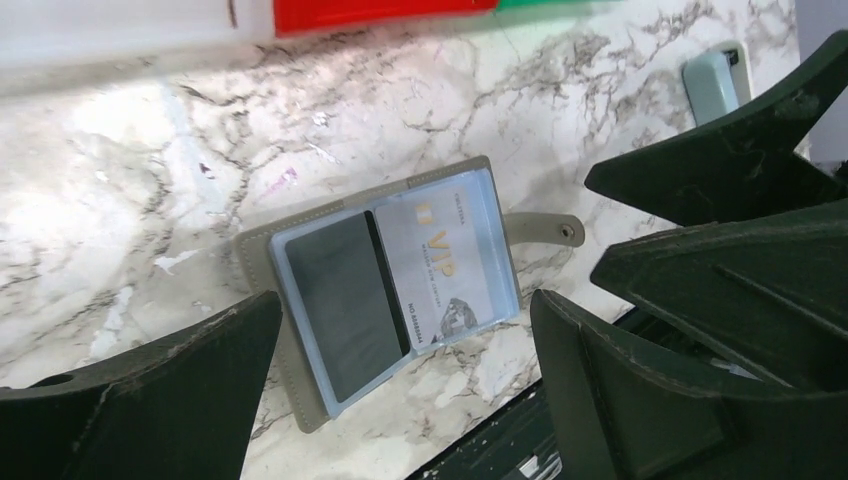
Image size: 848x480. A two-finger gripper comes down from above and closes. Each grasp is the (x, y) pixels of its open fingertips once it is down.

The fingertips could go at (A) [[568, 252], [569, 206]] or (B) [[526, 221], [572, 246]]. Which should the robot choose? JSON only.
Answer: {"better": "B", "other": "misses"}

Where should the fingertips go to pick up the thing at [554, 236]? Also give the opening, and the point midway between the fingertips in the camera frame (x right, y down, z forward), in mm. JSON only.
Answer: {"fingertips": [[548, 252], [551, 204]], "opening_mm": 32, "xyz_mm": [82, -11, 293]}

